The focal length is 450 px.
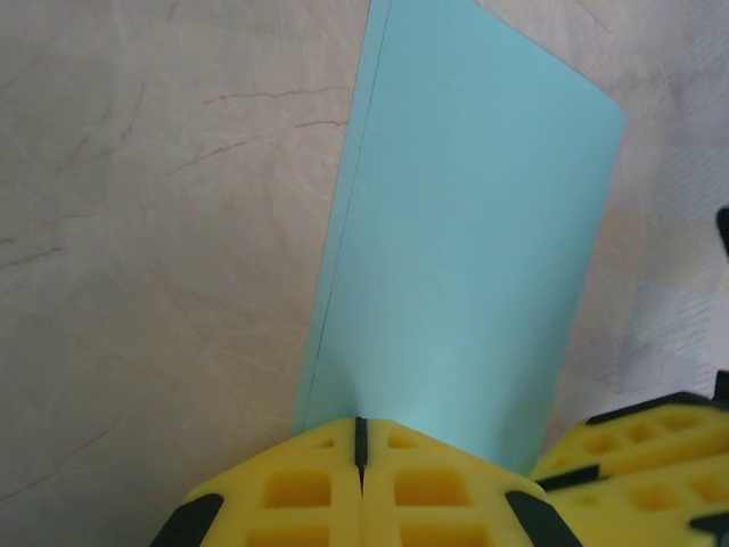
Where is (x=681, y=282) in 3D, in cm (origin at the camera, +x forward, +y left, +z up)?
(21.1, -15.4, -0.3)

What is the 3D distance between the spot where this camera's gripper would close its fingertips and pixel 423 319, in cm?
2.9

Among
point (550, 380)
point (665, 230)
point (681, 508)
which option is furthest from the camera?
point (665, 230)

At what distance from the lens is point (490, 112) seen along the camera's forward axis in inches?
3.83

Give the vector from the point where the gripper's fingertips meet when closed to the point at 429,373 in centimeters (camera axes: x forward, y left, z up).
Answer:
(1.2, -1.6, 1.2)

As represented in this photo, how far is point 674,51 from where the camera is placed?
149 millimetres

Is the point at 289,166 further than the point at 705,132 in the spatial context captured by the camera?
No

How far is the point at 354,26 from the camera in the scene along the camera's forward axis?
0.07 metres

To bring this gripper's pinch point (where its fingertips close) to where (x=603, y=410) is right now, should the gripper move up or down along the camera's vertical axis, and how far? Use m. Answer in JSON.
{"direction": "down", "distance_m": 0.021}

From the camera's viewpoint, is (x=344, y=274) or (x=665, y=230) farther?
(x=665, y=230)

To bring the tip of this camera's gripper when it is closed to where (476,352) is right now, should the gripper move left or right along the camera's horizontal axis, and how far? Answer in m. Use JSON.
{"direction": "right", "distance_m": 0.030}

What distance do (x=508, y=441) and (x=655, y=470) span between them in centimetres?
3.8

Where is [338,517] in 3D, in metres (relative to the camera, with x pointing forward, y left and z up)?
(0.057, 0.002, -0.031)

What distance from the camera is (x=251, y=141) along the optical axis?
0.216 ft

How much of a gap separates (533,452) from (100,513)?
13.3cm

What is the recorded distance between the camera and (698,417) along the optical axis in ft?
0.42

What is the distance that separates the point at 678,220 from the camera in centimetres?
18.8

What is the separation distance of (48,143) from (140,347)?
0.03 metres

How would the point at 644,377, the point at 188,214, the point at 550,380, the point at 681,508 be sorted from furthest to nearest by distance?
1. the point at 644,377
2. the point at 550,380
3. the point at 681,508
4. the point at 188,214

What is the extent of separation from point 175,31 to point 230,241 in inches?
1.12

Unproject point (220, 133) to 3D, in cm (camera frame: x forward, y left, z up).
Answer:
(6.3, 1.9, 2.0)

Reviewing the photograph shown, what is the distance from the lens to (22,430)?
0.06 metres

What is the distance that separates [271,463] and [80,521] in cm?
2.8

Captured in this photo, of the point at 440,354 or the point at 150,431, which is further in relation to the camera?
the point at 440,354

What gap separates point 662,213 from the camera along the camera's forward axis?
0.17 metres

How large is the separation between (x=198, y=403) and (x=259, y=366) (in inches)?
0.44

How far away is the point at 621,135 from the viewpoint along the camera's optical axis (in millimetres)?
138
